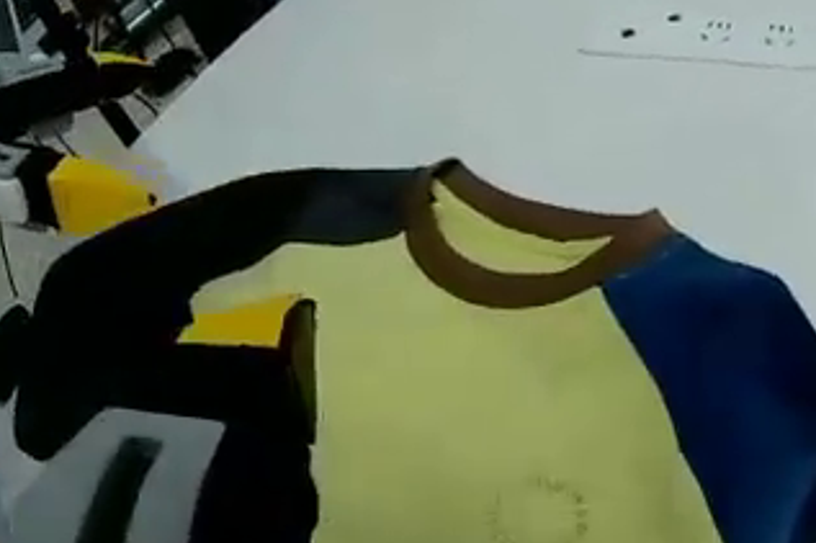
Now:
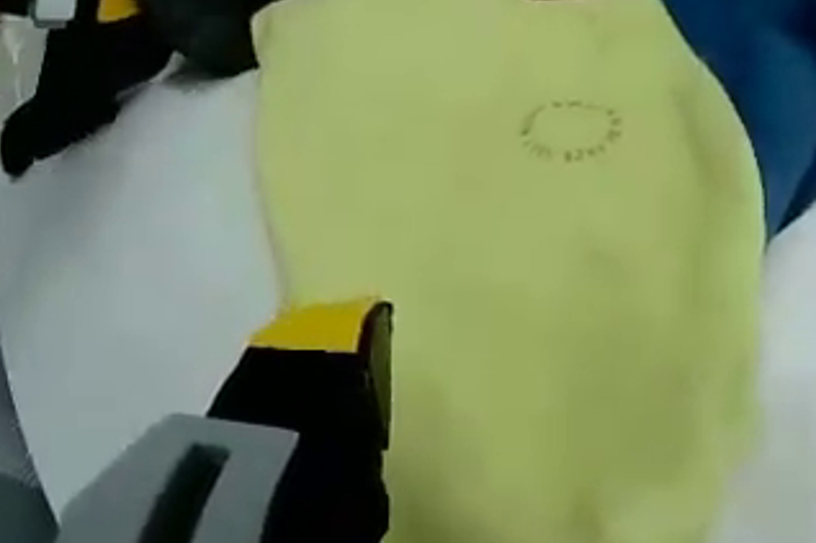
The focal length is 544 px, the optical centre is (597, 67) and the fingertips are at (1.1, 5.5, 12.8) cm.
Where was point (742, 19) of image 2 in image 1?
[711, 352]
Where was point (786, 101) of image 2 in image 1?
[764, 477]
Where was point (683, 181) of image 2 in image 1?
out of view
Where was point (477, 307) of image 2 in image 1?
out of view
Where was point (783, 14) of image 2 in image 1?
[756, 347]
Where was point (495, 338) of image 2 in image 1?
out of view
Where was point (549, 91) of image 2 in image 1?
[509, 456]
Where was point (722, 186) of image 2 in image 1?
out of view
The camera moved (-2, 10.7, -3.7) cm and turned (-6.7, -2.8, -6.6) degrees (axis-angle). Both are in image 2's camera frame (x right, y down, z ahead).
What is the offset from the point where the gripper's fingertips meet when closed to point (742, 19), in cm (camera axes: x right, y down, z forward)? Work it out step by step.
Same point in image 1: (711, 352)
Lens distortion: too large to triangulate
Estimated depth ~ 20.7 cm
Right of the camera ~ 5.7 cm
Down from the camera ~ -1.9 cm
Offset = (right, down, depth) - fingertips = (5.7, -1.9, 20.7) - (1.1, 5.5, 12.8) = (4.6, -7.4, 7.9) cm
Would the fingertips close on that exact spot? no
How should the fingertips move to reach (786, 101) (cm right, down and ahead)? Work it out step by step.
Same point in image 1: (764, 477)
Lens distortion: too large to triangulate
Estimated depth ~ 17.6 cm
Right of the camera ~ 6.4 cm
Down from the camera ~ 1.2 cm
Offset = (right, down, depth) - fingertips = (6.4, 1.2, 17.6) - (1.1, 5.5, 12.8) = (5.3, -4.3, 4.8) cm
Would the fingertips close on that exact spot? no
